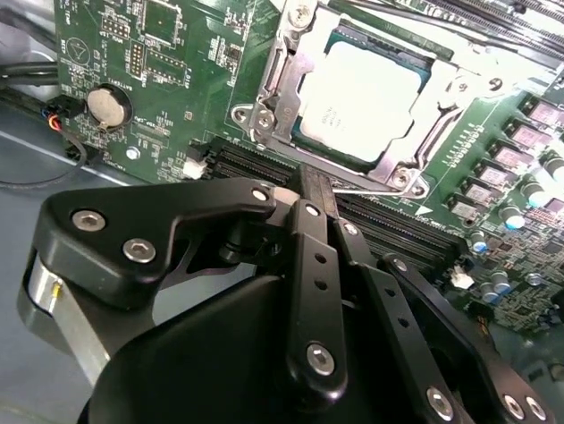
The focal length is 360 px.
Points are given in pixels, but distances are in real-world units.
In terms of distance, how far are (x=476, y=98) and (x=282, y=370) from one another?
13.8 cm

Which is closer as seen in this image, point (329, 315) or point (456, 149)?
point (329, 315)

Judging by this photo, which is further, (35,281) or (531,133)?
(531,133)

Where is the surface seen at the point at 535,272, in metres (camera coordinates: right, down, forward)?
(0.137, 0.033, 0.189)

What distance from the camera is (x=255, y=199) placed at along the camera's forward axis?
0.113 m

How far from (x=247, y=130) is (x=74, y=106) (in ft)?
0.302

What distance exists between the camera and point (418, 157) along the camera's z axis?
0.159 m

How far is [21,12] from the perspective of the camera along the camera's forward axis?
0.183 metres

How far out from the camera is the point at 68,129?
0.199 m

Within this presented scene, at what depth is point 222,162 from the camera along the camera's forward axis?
183 millimetres

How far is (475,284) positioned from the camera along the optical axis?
0.662 ft

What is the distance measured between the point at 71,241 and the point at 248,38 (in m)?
0.118

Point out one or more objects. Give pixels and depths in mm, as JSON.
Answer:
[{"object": "green motherboard", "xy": [159, 78], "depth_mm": 170}, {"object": "cpu", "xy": [359, 99], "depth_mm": 148}]

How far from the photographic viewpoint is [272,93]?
6.17 inches

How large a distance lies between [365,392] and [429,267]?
14.1cm

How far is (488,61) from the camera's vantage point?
136 millimetres

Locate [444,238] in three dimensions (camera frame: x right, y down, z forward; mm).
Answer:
(86, 14, 186)

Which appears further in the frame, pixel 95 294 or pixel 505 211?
pixel 505 211
